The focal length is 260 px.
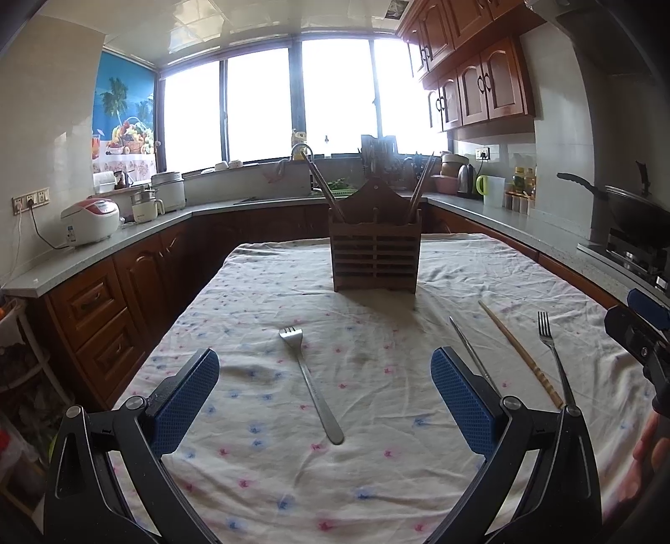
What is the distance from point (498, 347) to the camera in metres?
0.258

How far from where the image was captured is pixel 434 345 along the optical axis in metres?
0.283

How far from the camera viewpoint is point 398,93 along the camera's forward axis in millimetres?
1736

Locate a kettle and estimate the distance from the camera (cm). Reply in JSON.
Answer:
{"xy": [465, 180], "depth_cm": 136.2}

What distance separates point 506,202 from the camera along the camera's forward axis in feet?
3.378

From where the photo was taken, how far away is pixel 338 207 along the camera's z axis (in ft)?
1.313

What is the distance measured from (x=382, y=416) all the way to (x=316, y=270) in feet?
1.185

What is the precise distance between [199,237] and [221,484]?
154.7 cm

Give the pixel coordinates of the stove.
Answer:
[626,259]

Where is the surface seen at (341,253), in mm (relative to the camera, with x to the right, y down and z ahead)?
(32, -34, 411)

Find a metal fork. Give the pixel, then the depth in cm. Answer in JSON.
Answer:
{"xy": [312, 385], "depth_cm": 24.0}

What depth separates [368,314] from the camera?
360 millimetres

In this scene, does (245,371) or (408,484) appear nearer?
(408,484)

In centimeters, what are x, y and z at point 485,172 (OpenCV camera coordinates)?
(114.7, -72.2, 145.2)

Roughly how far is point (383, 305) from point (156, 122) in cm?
257.5

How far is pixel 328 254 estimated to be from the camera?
61.3 cm

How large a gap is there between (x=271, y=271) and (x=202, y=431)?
0.383m

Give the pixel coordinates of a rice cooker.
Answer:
(90, 220)

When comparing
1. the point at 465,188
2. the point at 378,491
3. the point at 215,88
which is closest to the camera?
the point at 378,491

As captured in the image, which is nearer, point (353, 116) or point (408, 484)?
point (408, 484)

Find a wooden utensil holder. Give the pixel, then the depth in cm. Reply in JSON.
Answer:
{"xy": [374, 260], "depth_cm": 40.8}

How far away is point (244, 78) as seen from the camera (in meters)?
1.707

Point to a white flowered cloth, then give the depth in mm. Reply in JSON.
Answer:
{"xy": [377, 460], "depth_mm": 157}
